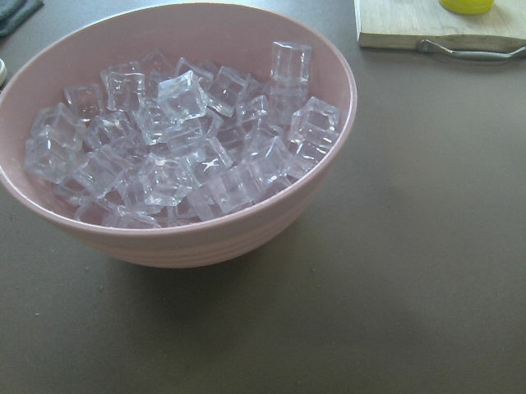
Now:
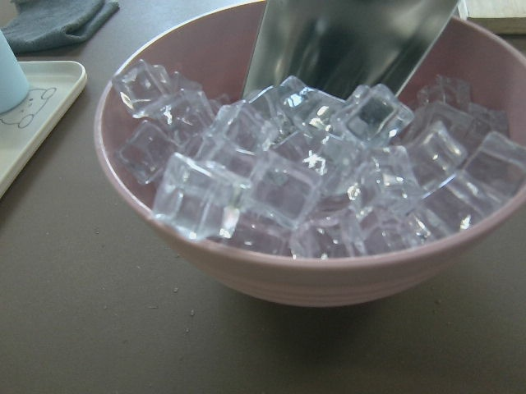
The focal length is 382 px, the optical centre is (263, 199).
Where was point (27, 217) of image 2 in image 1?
out of view
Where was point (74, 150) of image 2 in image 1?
out of view
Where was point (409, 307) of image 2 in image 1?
[288, 275]
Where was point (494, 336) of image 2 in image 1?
[352, 295]
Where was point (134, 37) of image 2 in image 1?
[57, 34]
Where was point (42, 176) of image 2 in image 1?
out of view
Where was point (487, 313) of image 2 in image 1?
[349, 278]
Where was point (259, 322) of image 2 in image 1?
[161, 293]
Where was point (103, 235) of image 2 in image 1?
[19, 222]
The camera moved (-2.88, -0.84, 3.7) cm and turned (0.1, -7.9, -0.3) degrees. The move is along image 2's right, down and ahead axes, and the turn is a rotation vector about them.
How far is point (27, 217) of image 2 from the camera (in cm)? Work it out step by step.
In image 1: out of view, so can't triangulate
Estimated depth ~ 27.9 cm
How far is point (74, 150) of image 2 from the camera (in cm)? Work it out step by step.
In image 1: out of view, so can't triangulate
Estimated depth ~ 31.9 cm
